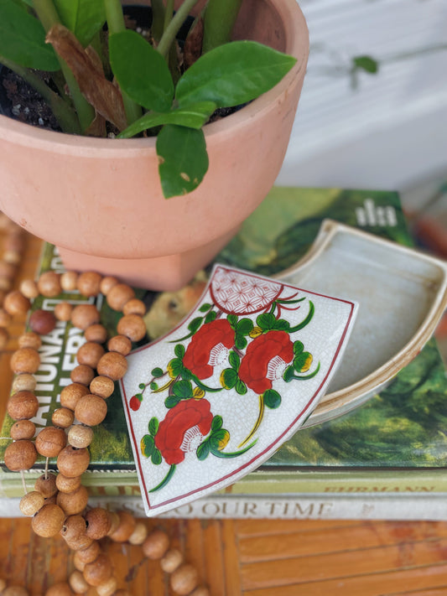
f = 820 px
Operator: How wide is the green leaf at (233, 74), so I know how far to open the claw?
Robot: About 1.4 in
Operator: How long is the green leaf at (233, 74) at its longest point?
Robot: About 2.9 in
Operator: How far away from the viewer does the green leaf at (233, 74) sit?
Robot: About 19.1 in
